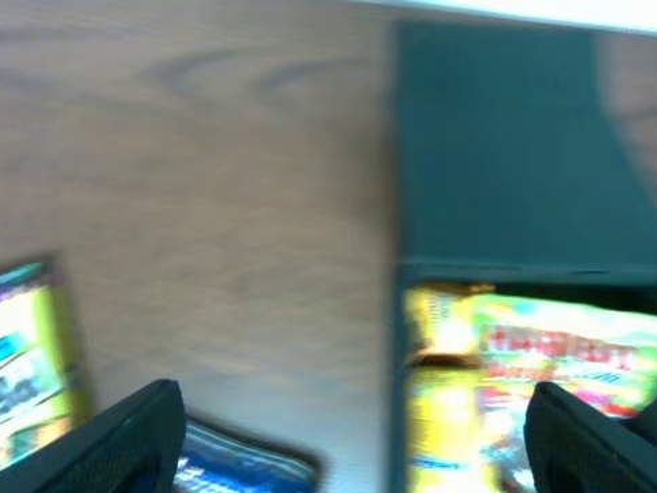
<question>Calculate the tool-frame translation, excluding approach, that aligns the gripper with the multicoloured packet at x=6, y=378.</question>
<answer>24.0 centimetres left; 14.5 centimetres down</answer>
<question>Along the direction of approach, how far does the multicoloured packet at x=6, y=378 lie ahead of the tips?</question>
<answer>16.3 centimetres</answer>
